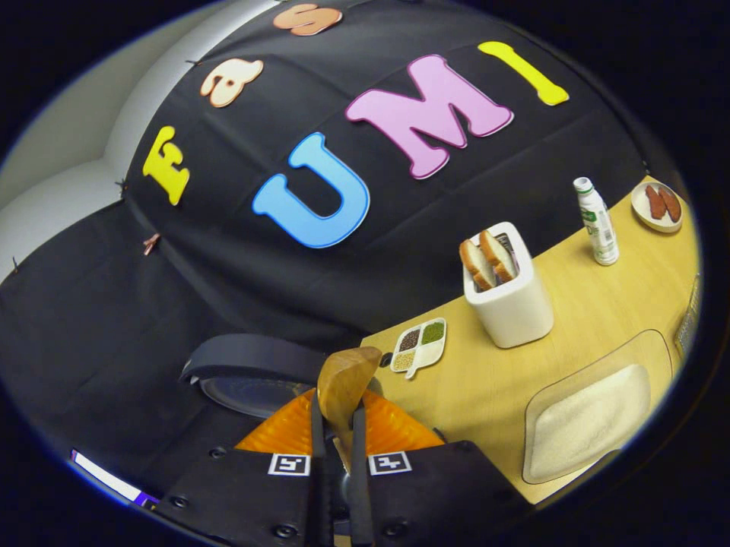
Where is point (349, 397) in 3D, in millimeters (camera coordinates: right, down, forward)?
(-6, 70, 107)

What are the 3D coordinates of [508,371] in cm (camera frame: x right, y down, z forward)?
(25.9, 19.1, 34.4)

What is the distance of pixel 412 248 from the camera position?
0.660 metres

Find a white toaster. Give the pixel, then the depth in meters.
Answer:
(511, 299), 0.324 meters

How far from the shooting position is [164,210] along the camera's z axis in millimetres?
718

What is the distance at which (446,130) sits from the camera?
1.576 ft

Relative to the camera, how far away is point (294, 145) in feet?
1.852

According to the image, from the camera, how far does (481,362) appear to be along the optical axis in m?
0.407

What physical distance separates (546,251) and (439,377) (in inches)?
17.31

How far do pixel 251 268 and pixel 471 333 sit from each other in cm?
67.9

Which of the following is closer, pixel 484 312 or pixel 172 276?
pixel 484 312

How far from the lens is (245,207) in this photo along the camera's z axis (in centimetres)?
67.6

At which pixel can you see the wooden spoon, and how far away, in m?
(344, 387), 0.107 m

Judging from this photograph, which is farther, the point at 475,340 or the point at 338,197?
the point at 338,197

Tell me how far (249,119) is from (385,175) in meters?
0.462

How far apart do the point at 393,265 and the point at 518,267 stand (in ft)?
1.300

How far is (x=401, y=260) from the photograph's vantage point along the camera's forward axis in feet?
2.236

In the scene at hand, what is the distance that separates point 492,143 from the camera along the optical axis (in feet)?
1.541

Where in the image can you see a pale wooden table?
[578, 320]

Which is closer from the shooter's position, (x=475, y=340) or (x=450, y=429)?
(x=450, y=429)
